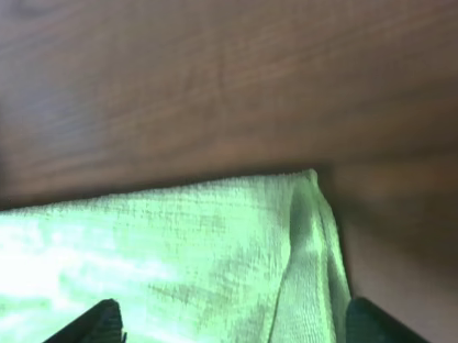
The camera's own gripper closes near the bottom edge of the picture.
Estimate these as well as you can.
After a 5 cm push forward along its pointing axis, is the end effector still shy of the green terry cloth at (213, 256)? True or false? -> true
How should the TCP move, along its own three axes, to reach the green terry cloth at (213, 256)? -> left by 0.7 cm, down by 2.6 cm and forward by 7.1 cm
